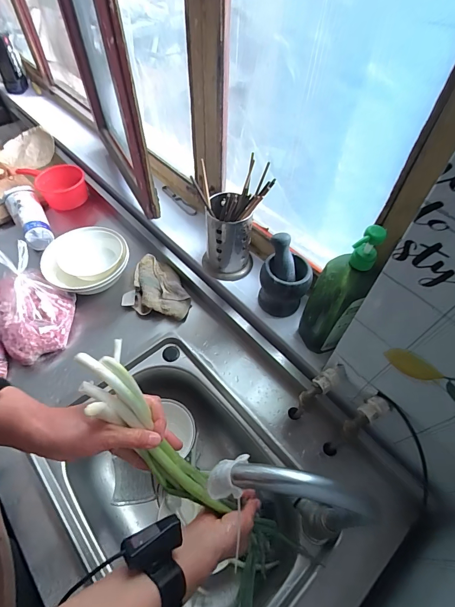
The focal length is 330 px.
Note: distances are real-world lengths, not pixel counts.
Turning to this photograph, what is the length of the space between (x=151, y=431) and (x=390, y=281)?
14.07 inches

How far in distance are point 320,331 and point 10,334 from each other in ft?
2.117

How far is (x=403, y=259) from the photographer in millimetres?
370

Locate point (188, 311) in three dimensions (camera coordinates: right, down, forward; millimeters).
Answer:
(-96, 20, 816)

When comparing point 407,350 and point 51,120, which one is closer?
point 407,350

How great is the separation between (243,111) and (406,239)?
49.4 cm

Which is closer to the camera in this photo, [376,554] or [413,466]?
[413,466]

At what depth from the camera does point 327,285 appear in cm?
53.0

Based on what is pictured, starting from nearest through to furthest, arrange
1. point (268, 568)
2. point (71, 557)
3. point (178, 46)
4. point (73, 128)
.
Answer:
point (71, 557)
point (268, 568)
point (73, 128)
point (178, 46)

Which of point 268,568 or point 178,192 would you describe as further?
point 178,192

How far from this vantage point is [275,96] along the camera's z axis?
0.642 meters

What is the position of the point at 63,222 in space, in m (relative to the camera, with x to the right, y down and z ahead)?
(-0.520, -0.257, 1.039)

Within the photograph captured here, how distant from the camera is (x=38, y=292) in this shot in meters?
0.728

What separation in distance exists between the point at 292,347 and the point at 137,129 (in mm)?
548

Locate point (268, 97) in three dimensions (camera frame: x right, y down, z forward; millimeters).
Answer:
(82, -409, 651)

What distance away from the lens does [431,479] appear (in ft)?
1.754

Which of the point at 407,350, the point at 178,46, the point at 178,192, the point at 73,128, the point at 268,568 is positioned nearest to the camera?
the point at 407,350

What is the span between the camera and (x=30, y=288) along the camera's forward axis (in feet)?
2.366

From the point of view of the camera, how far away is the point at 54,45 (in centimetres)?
136.8

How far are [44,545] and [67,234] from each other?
657 mm

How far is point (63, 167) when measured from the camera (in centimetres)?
101.4

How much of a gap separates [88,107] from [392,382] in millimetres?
1322

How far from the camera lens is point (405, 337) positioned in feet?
1.415
